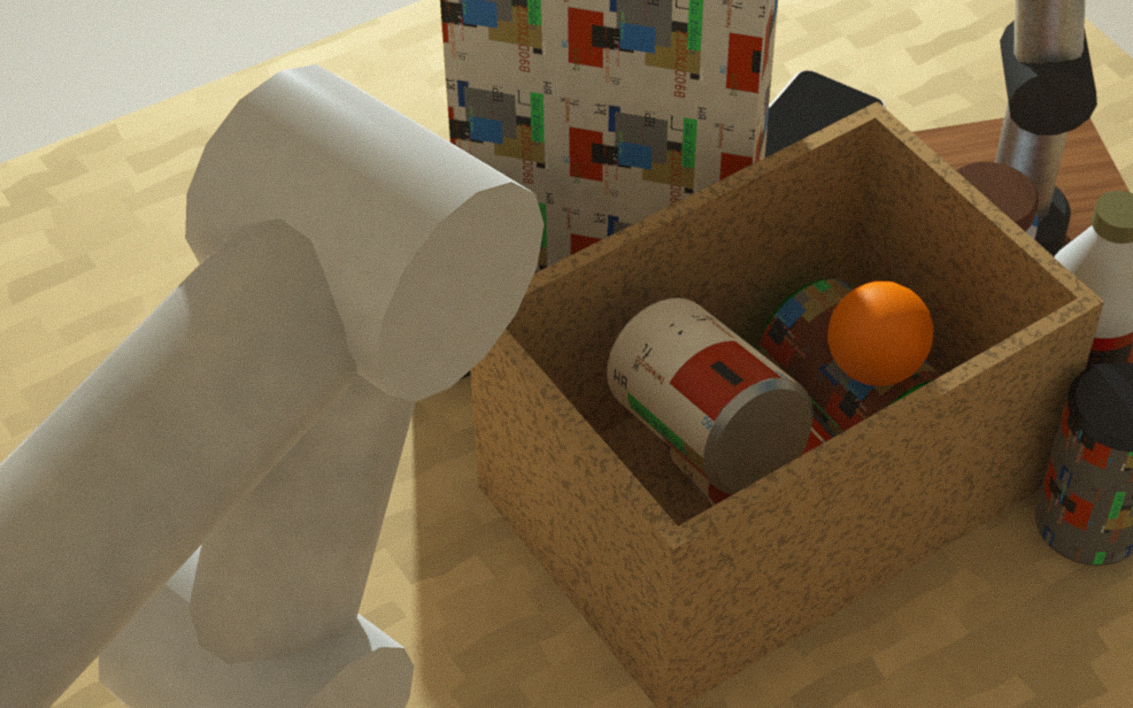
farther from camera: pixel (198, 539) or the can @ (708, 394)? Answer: the can @ (708, 394)
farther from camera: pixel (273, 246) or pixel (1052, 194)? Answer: pixel (1052, 194)
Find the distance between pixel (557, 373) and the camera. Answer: 125 centimetres
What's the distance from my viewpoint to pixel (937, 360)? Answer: 134 centimetres
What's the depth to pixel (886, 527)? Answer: 120 centimetres
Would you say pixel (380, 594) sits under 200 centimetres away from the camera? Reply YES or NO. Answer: YES
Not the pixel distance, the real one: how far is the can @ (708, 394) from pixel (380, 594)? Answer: 25 centimetres
